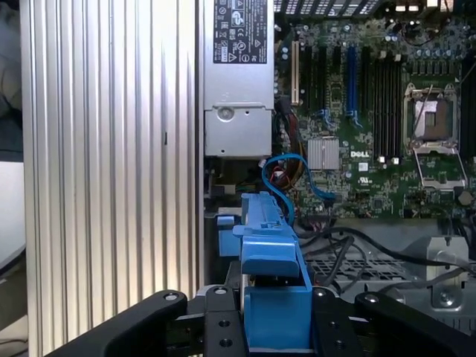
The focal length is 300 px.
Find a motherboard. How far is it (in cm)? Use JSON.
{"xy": [381, 91], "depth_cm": 41.6}
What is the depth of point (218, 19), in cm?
27.4
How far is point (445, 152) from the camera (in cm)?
41.3
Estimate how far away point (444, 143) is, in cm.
41.7
